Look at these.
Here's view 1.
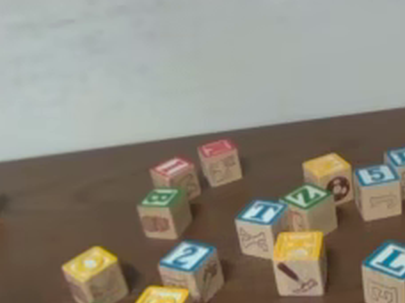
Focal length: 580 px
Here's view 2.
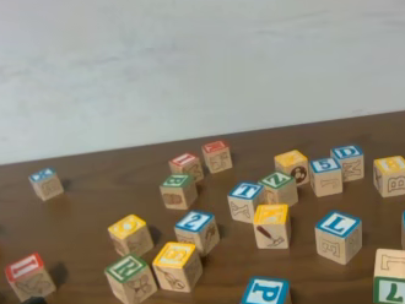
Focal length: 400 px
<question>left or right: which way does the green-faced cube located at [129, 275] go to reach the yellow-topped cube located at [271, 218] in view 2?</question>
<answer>Right.</answer>
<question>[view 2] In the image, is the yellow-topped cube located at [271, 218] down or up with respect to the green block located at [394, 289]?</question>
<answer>Up.</answer>
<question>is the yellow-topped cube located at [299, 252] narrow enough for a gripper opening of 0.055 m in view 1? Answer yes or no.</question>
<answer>Yes.</answer>
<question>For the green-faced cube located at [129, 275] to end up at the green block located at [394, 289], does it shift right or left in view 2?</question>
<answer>Right.</answer>
